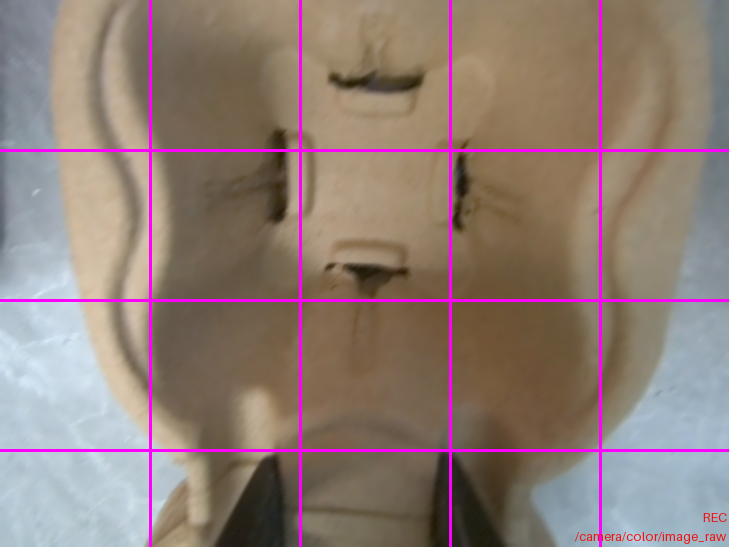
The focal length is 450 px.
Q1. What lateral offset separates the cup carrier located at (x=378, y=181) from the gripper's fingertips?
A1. right 6 mm

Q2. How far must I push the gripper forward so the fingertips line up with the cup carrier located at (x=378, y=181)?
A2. 46 mm

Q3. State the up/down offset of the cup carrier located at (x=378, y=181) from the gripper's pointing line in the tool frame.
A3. up 44 mm

